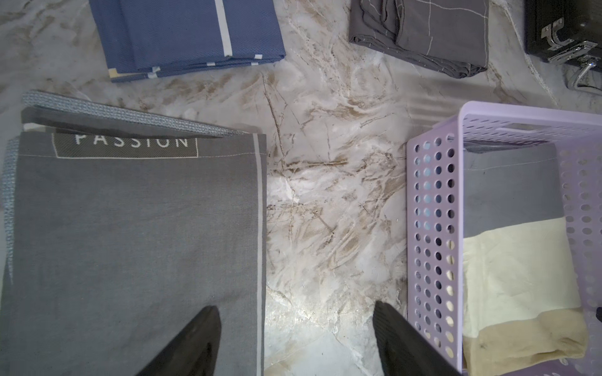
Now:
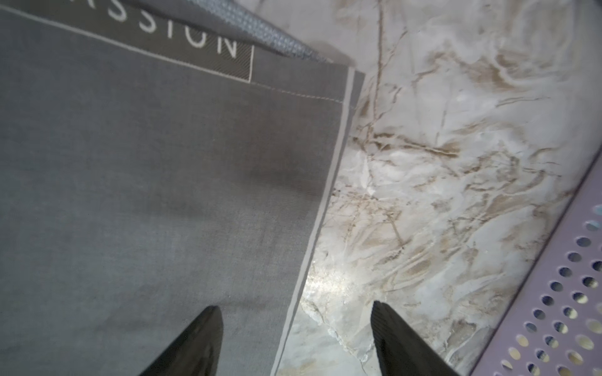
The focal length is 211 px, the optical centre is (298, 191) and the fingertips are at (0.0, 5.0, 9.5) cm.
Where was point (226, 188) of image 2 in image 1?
[195, 220]
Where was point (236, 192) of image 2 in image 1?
[202, 221]
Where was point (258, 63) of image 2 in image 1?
[201, 146]
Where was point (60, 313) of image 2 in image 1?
[96, 338]
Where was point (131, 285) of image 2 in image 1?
[143, 306]
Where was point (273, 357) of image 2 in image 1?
[255, 336]
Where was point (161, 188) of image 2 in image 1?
[154, 231]
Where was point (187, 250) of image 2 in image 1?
[178, 270]
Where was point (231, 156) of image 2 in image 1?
[194, 200]
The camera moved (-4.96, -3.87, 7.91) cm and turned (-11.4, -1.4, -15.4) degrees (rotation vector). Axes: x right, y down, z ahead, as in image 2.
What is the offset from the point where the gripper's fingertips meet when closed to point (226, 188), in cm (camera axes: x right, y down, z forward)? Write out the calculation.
Match in image 1: (195, 220)
Lens distortion: small
Without the rotation = (195, 220) rotated by (11.4, 1.4, 15.4) degrees = (202, 151)
Shift in y = 151 − 188 = -37 px
Pixels from centre = 151 − 191 = -40 px
Depth = (focal length × move down − pixels from centre × move ahead) ÷ shift = (211 × (-3.87) − (-40) × 7.91) ÷ (-37) = (-816.57 − (-316.4)) ÷ (-37) = -500.17 ÷ (-37) = 13.5 cm
Right of the camera = (x − centre x) × depth ÷ focal length = (226 − 298) × 13.5 ÷ 211 = -4.6 cm
Down from the camera = (y − centre y) × depth ÷ focal length = (188 − 191) × 13.5 ÷ 211 = -0.2 cm
Offset = (right, down, depth) − fingertips = (-4.6, -0.2, 13.5) − (0.0, 5.0, 9.5) = (-4.6, -5.2, 4.0) cm
Between the fingers? no
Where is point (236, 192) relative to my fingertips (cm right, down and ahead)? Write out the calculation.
Match in image 1: (202, 221)
Lens distortion: small
Without the rotation = (202, 221) rotated by (11.4, 1.4, 15.4) degrees = (209, 154)
Shift in y = 154 − 192 = -38 px
Pixels from centre = 154 − 191 = -37 px
Depth = (focal length × move down − pixels from centre × move ahead) ÷ shift = (211 × (-3.87) − (-37) × 7.91) ÷ (-38) = (-816.57 − (-292.67)) ÷ (-38) = -523.9 ÷ (-38) = 13.8 cm
Right of the camera = (x − centre x) × depth ÷ focal length = (236 − 298) × 13.8 ÷ 211 = -4.1 cm
Down from the camera = (y − centre y) × depth ÷ focal length = (192 − 191) × 13.8 ÷ 211 = 0.1 cm
Offset = (right, down, depth) − fingertips = (-4.1, 0.1, 13.8) − (0.0, 5.0, 9.5) = (-4.1, -4.9, 4.3) cm
Between the fingers? no
